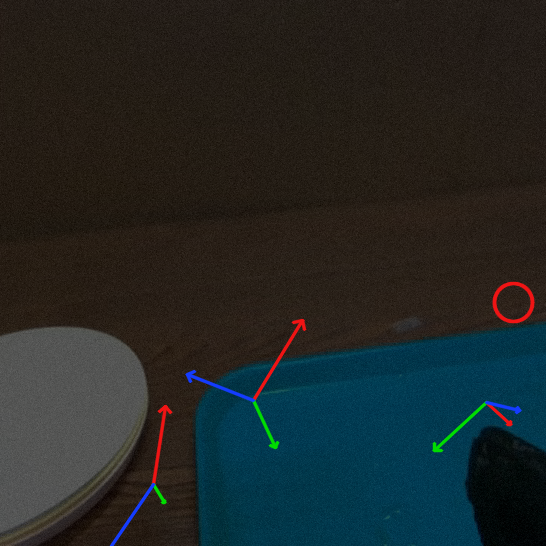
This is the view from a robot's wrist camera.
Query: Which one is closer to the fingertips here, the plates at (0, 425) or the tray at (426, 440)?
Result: The tray.
